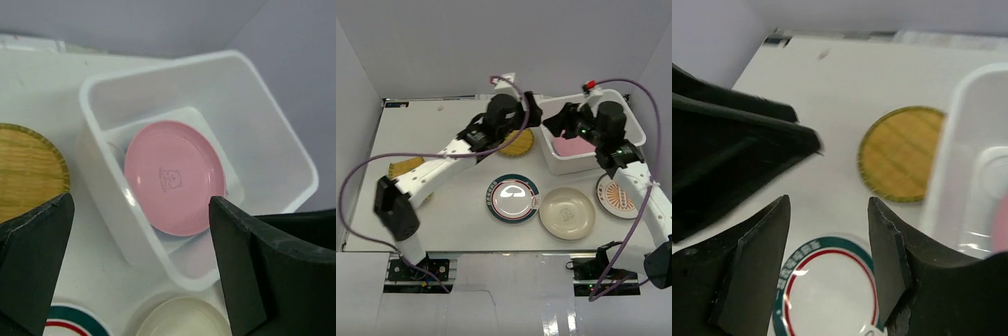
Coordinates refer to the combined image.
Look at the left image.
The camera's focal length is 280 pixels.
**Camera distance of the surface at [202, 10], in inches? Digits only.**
23.2

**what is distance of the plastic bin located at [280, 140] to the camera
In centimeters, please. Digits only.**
49.7

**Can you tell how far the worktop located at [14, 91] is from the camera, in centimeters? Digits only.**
43.0

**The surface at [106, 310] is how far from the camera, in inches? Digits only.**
15.3

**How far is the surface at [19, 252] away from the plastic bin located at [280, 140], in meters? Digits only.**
0.484

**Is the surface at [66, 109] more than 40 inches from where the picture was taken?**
No.

